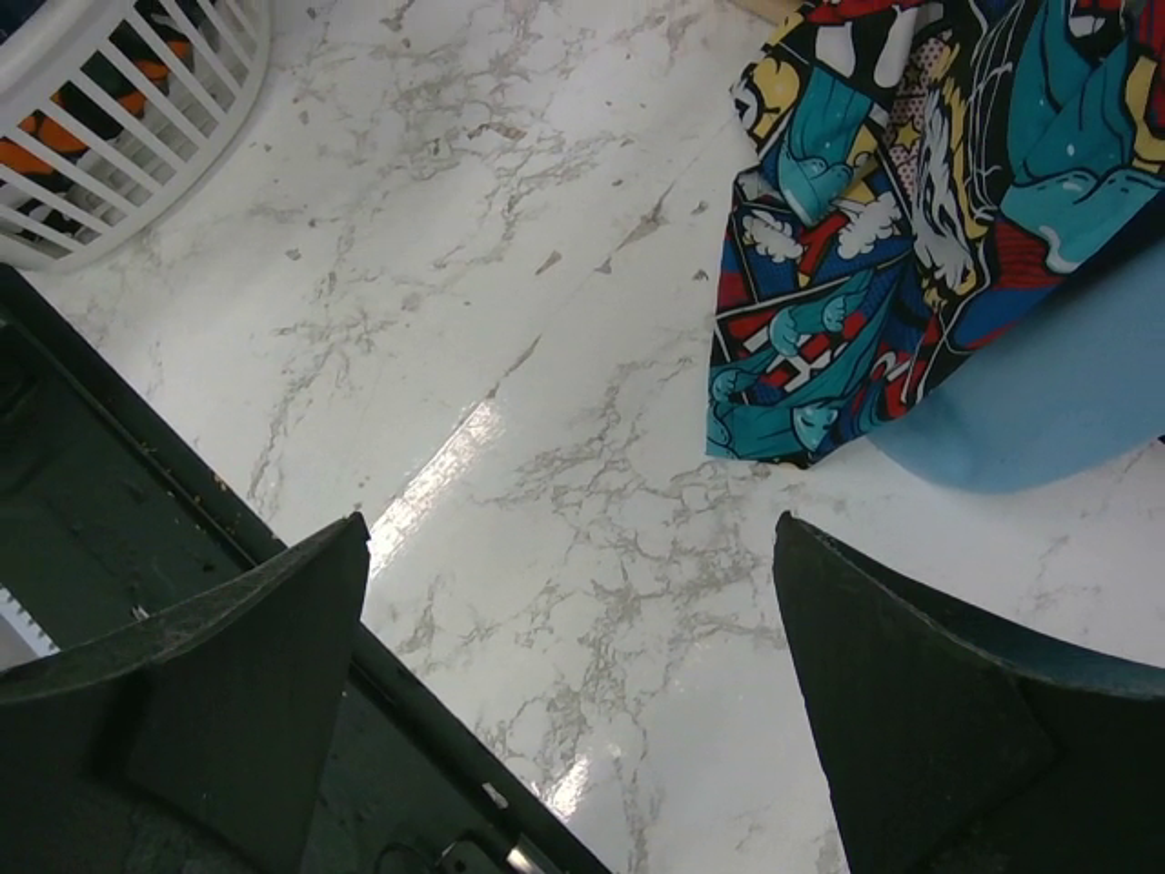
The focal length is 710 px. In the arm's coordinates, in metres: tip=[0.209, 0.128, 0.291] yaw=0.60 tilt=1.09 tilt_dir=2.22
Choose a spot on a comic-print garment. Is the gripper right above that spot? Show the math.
Comic-print garment: pixel (956, 150)
Spot straight below the gripper: (621, 576)
Gap right in the image: about 0.135 m
Gap up in the image: about 0.148 m
Image right, in the arm's axes = (cos(yaw), sin(yaw)) = (cos(0.60), sin(0.60)) = (0.825, 0.565)
Image up, in the arm's axes = (-sin(yaw), cos(yaw)) = (-0.565, 0.825)
Move = gap right * image right + gap up * image up = 0.135 * (0.825, 0.565) + 0.148 * (-0.565, 0.825) = (0.028, 0.198) m
Goal = tip + move = (0.209, 0.128) + (0.028, 0.198) = (0.237, 0.326) m
Length of the move = sqrt(0.028^2 + 0.198^2) = 0.200 m
Lined up (within 0.02 m)? 0.200 >= 0.02, so no
